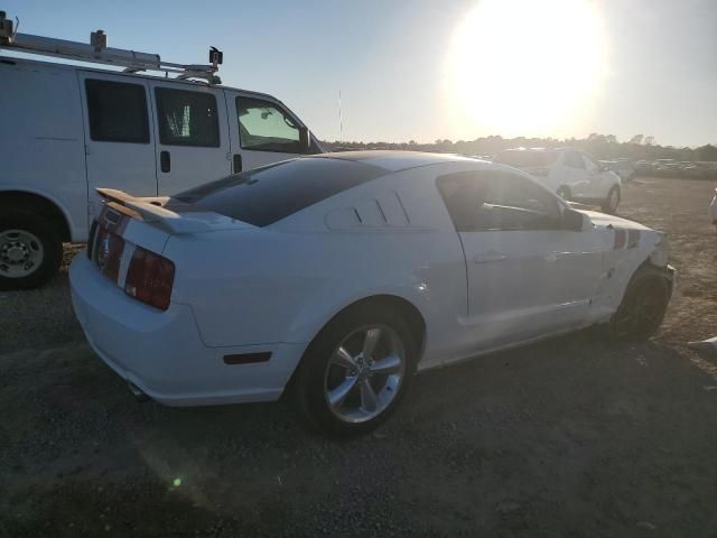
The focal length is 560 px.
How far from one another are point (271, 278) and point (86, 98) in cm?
393

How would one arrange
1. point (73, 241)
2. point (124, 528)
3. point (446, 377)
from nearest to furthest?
1. point (124, 528)
2. point (446, 377)
3. point (73, 241)

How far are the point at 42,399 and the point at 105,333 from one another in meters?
0.95

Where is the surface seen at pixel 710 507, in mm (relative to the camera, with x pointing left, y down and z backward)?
(-1617, 1093, -2555)

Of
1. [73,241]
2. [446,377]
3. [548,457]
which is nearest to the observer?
[548,457]

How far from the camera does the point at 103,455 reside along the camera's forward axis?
2.70 metres

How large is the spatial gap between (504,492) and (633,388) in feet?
5.52

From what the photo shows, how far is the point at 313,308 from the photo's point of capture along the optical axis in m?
2.59

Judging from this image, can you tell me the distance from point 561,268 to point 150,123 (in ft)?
14.1

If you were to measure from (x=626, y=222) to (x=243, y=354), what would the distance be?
345 cm

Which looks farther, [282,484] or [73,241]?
[73,241]

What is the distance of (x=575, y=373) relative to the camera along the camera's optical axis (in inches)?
155

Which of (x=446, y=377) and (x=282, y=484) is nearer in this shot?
(x=282, y=484)

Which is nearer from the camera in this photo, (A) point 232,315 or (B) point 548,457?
(A) point 232,315

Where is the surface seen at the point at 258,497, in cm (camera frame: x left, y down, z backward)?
(45, 101, -247)

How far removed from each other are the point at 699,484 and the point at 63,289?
530 centimetres

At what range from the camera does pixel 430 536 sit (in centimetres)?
230

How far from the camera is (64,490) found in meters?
2.43

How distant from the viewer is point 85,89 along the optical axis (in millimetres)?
5273

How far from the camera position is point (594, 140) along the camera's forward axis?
76.8m

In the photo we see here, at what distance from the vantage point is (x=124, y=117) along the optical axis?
5.58 metres

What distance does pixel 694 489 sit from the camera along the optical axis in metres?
2.69

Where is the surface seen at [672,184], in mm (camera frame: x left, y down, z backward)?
(-15880, -4274, -28125)
